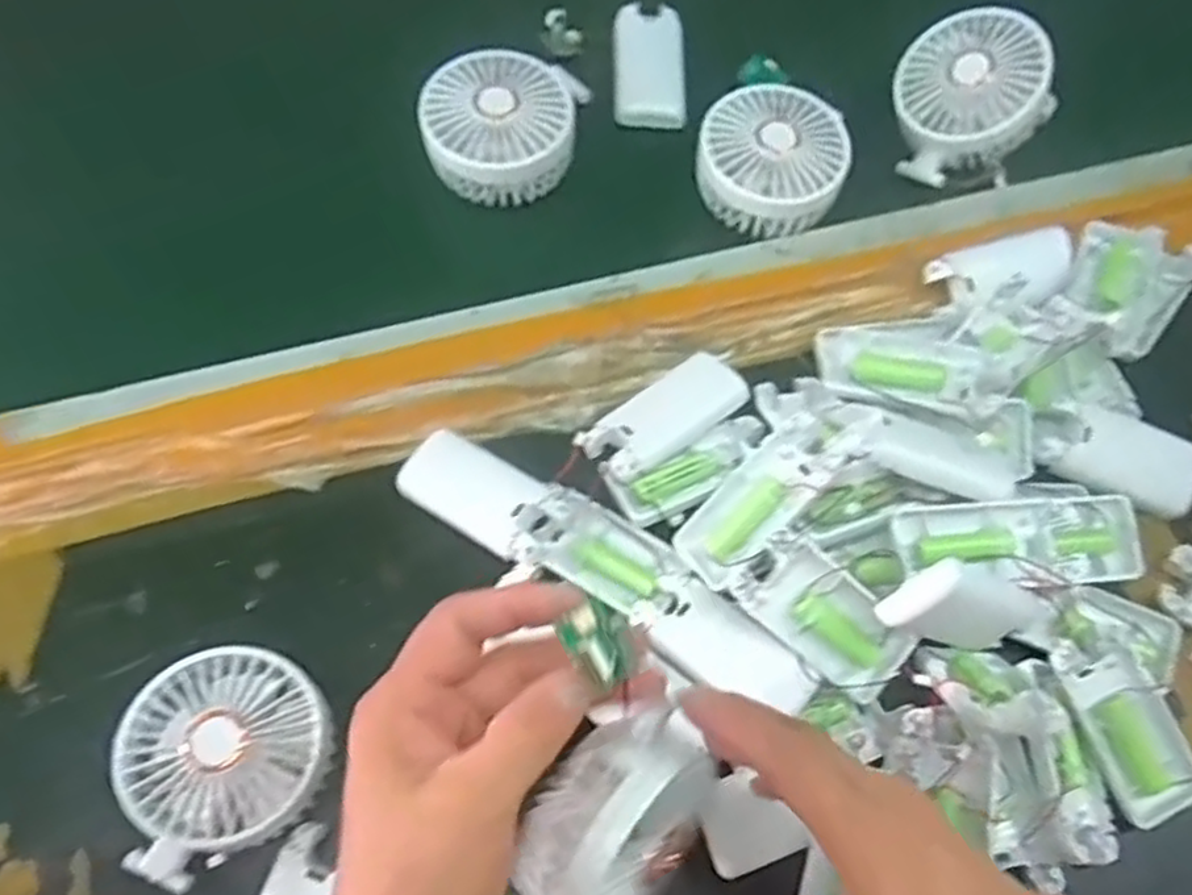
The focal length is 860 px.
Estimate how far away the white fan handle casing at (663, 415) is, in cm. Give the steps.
Edges: (593, 459), (730, 365)
Actual span ~ 9.3 cm
Span in the image = sqrt((730 - 593)**2 + (459 - 365)**2) = 166 px
Depth = focal length * actual span / span in the image = 860 * 9.3 / 166 = 48.2 cm
